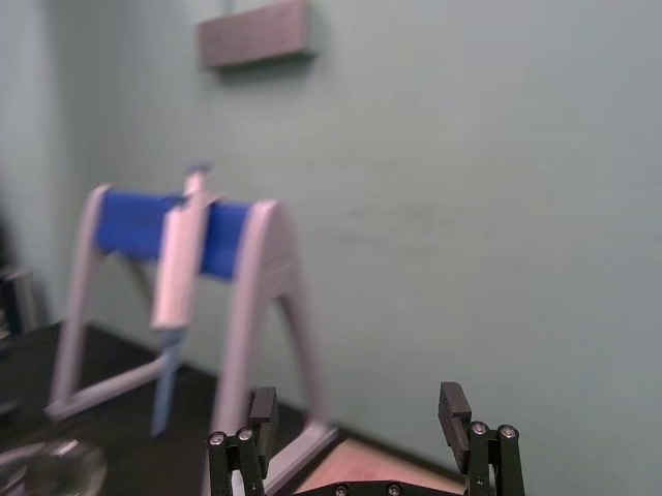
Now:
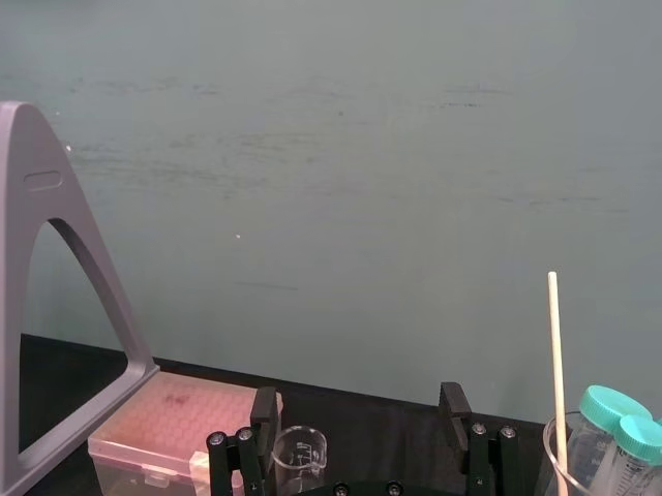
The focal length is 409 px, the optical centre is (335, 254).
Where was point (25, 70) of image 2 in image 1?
[238, 150]
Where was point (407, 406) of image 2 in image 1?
out of view
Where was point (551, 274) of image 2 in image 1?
out of view
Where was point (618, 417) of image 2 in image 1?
out of view
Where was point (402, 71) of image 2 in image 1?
[592, 147]
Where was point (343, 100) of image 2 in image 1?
[522, 175]
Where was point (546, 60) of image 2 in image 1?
out of view
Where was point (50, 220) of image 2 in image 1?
[276, 297]
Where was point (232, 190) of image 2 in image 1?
[399, 256]
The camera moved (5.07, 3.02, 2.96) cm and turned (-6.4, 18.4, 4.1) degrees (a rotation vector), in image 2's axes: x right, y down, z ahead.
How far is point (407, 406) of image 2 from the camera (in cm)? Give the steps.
In image 1: out of view, so can't triangulate
Depth ≈ 39.4 cm
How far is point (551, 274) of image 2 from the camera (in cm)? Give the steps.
In image 1: out of view, so can't triangulate
Depth ≈ 26.8 cm
